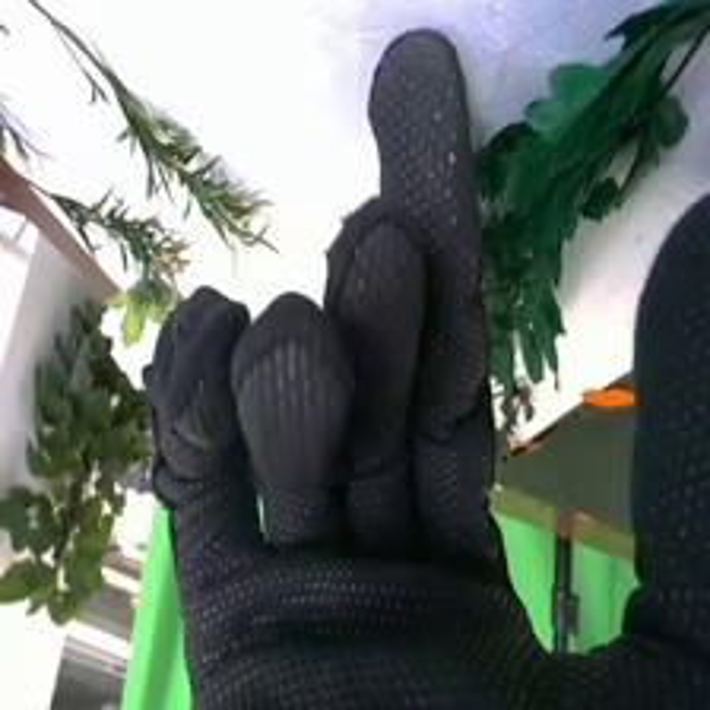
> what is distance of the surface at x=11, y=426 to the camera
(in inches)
about 90.8 inches
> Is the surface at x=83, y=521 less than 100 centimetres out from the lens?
no
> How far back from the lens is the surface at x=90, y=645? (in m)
about 3.714 metres
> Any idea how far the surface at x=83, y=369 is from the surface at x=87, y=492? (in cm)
about 54.9 centimetres
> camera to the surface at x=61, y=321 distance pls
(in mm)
about 2572 millimetres
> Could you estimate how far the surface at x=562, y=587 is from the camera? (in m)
about 0.500 metres
